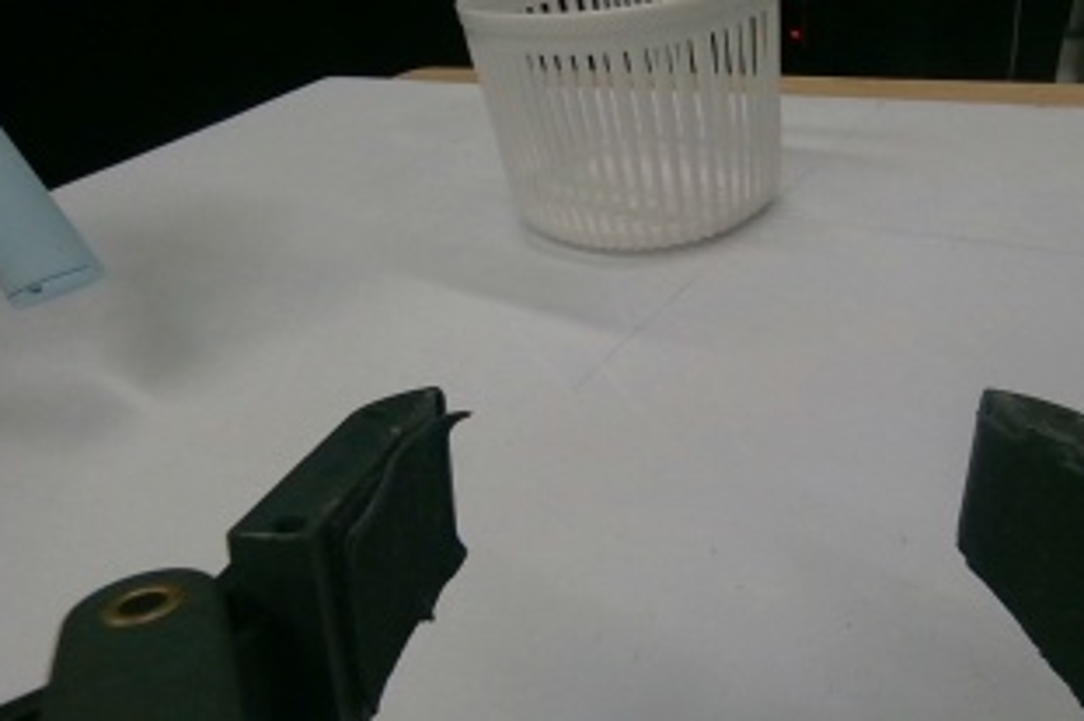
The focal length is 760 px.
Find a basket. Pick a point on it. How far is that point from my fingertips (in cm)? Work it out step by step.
Where the fingertips would meet: pixel (706, 462), depth ≈ 11.2 cm
Basket: pixel (629, 81), depth ≈ 27.3 cm
Forward = object depth − fingertip depth = 27.3 − 11.2 = 16.1 cm
Right of the fingertips ≈ -1.5 cm
Down from the fingertips ≈ -12.8 cm
Total distance = √(forward² + right² + down²) = √(16.1² + (-1.5)² + (-12.8)²) = 20.6 cm
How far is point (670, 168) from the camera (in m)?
0.29
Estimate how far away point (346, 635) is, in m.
0.07
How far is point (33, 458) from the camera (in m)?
0.26
